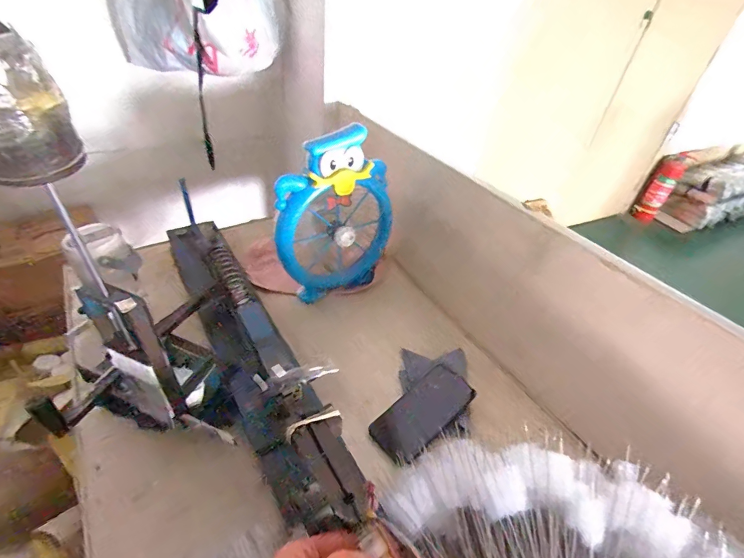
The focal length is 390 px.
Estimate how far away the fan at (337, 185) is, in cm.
70.2
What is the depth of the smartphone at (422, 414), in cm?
57.8
